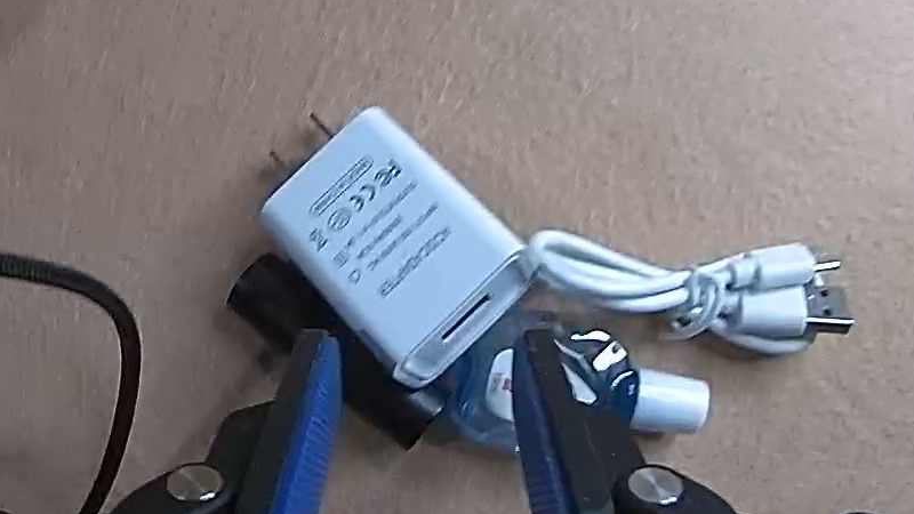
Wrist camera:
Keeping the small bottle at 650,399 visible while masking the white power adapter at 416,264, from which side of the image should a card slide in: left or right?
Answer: Left.
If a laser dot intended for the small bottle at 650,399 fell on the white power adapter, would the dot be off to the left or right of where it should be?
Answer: Left.
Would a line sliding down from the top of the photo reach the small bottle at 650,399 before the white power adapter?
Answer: No.
